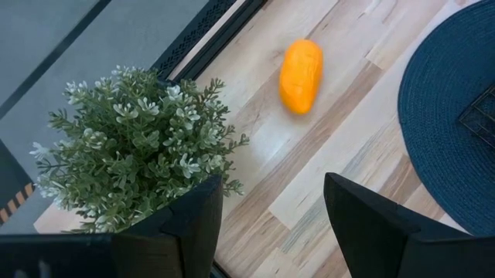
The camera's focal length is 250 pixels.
Q1. If the hand sits mid-frame, which side of it, left or right, has less room to spare because of the bushy potted plant?
A1. left

Q2. Should the camera pan right to bring the bushy potted plant to the centre of the shot?
A2. no

Q3. If the robot must leave behind whichever item appears nearer the top of the photo, which of the orange pepper near [302, 70] or the bushy potted plant does it take?
A3. the bushy potted plant

Q4. In a depth map coloured red for near and blue for far, would the bushy potted plant be redder than the orange pepper near [302, 70]?
A4. yes

Q5. Suppose a laser rangefinder on the camera measures both. Which reflection returns sooner, the bushy potted plant or the orange pepper near [302, 70]?
A5. the bushy potted plant

